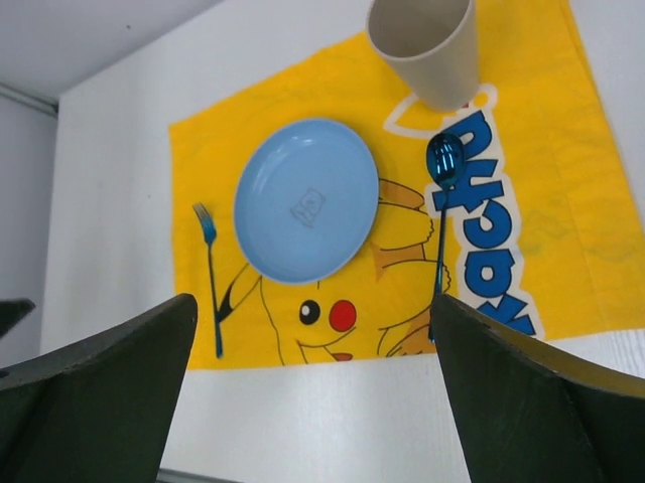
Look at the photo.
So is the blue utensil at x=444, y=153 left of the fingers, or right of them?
That's right.
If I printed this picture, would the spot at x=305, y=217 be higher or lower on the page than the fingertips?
In the picture, the spot at x=305, y=217 appears higher than the fingertips.
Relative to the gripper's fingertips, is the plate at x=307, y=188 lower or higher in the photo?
The plate at x=307, y=188 is higher in the photo.
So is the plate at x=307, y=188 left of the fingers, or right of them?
That's left.
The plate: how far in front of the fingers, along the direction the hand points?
28.5 centimeters along the approach axis.
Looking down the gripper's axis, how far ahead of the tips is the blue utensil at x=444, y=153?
23.8 centimeters ahead.
